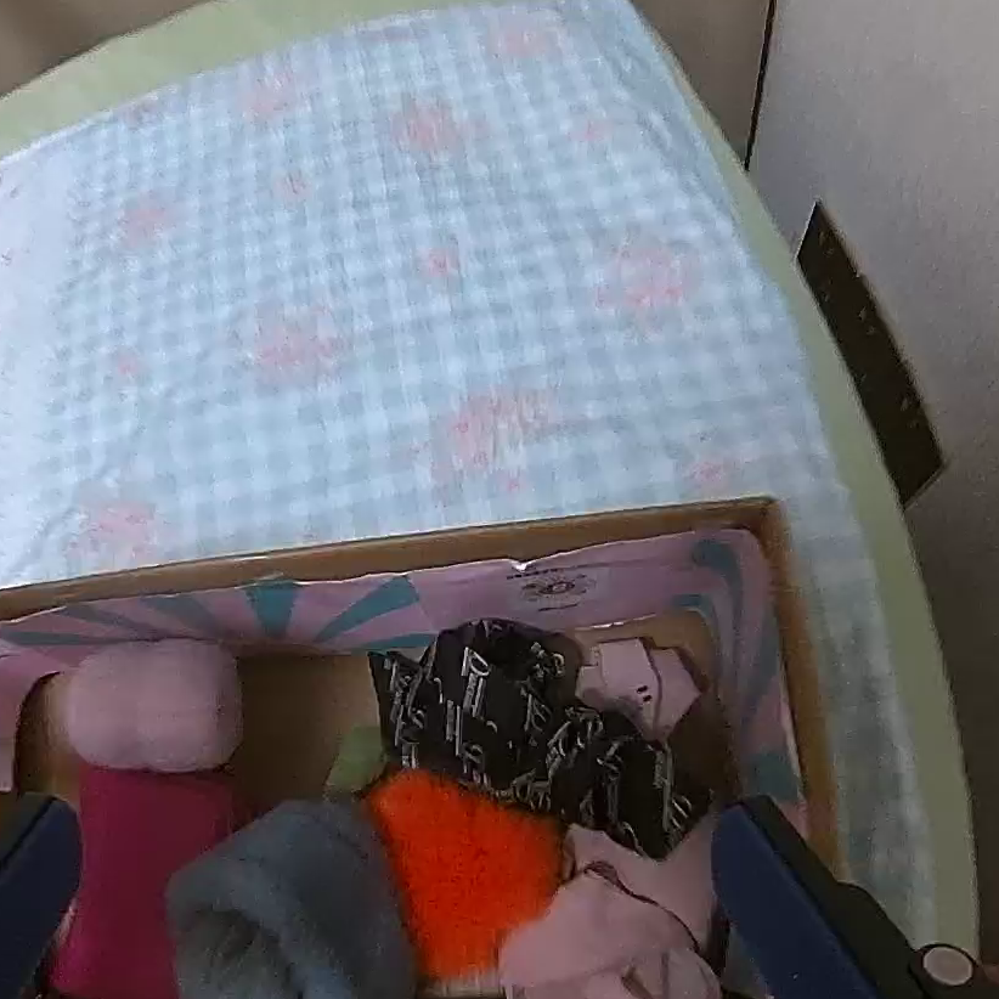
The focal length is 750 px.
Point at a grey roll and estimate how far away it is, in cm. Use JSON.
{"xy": [286, 936], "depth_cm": 18.1}
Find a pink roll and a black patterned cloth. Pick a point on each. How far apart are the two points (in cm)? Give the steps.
Pink roll: pixel (154, 704), depth ≈ 24.0 cm
Black patterned cloth: pixel (537, 722), depth ≈ 22.3 cm
Gap across the image ≈ 12.3 cm
Depth gap = 24.0 - 22.3 = 1.7 cm
Straight-line distance = sqrt(gap across the image^2 + depth gap^2) = sqrt(12.3^2 + 1.7^2) = 12.4 cm
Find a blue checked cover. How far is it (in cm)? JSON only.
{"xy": [343, 270], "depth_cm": 33.5}
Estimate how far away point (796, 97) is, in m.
0.442
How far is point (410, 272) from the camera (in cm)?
32.5
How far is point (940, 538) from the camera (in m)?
0.426
